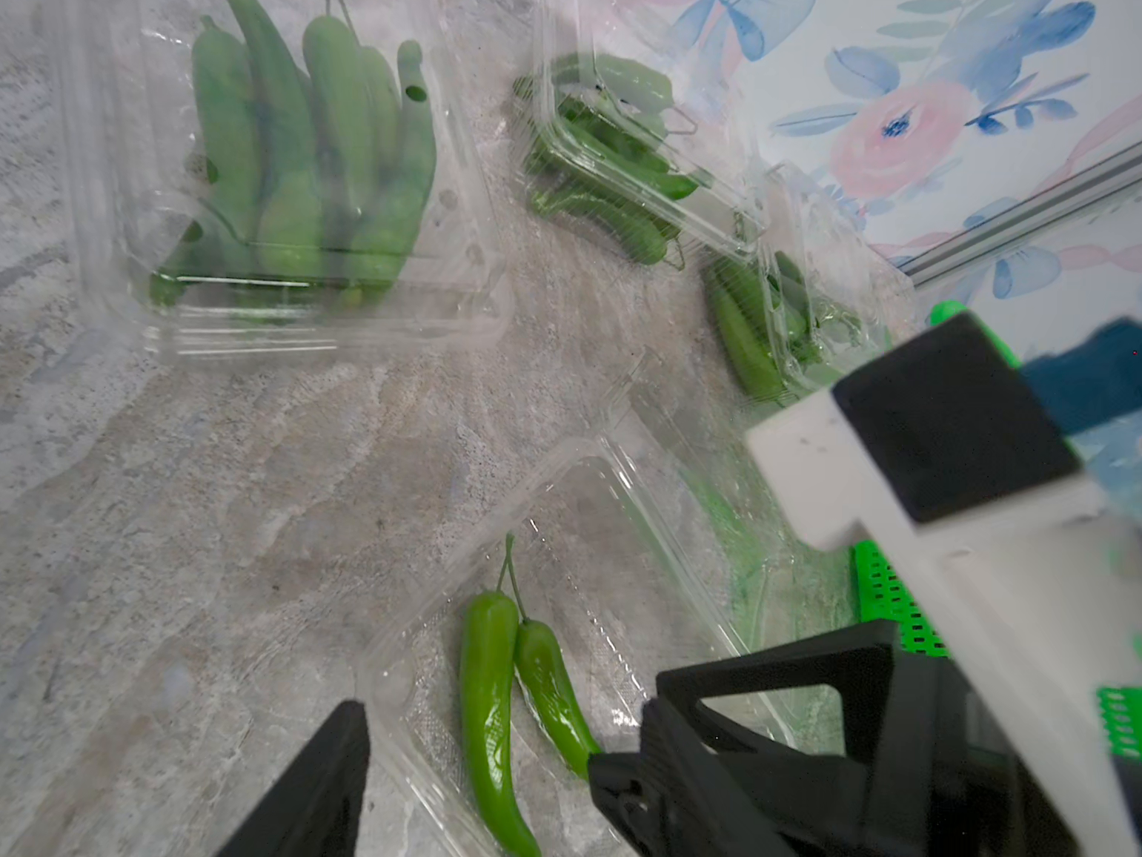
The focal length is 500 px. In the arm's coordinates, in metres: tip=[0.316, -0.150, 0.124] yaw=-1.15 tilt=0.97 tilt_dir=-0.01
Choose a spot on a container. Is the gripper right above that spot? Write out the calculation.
Container: at (133, 147)
Going straight down, the gripper lands at: (351, 684)
Error right in the image ≈ -0.106 m
Error up in the image ≈ 0.181 m
Image right, in the arm's axes = (cos(yaw), sin(yaw)) = (cos(-1.15), sin(-1.15)) = (0.408, -0.913)
Image up, in the arm's axes = (-sin(yaw), cos(yaw)) = (0.913, 0.408)
Move = error right · image right + error up · image up = -0.106 · (0.408, -0.913) + 0.181 · (0.913, 0.408) = (0.122, 0.171) m
Target = tip + move = (0.316, -0.150) + (0.122, 0.171) = (0.438, 0.021) m
Distance to move = √(0.122² + 0.171²) = 0.210 m
Lined up (within 0.02 m)? 0.210 ≥ 0.02, so no
